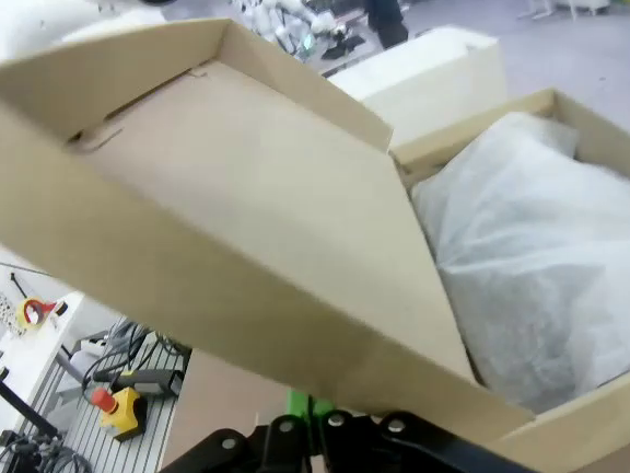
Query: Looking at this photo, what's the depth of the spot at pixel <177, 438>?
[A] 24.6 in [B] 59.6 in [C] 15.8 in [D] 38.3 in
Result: [C]
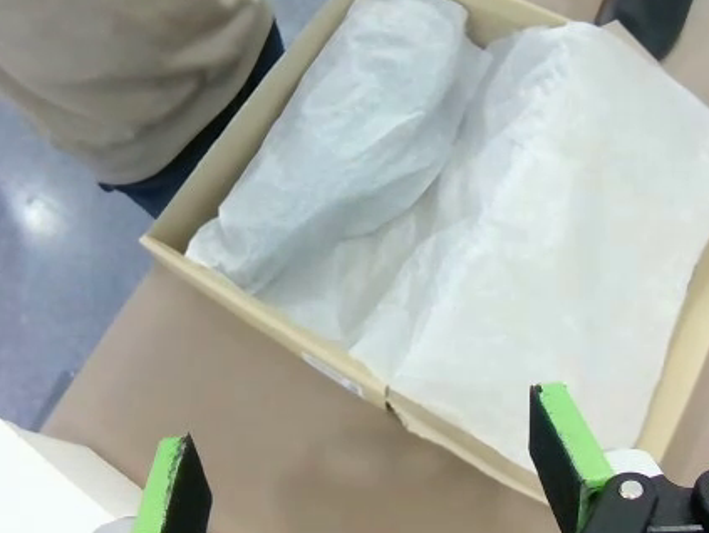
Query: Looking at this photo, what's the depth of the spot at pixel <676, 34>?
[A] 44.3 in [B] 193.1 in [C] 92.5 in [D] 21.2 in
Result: [D]
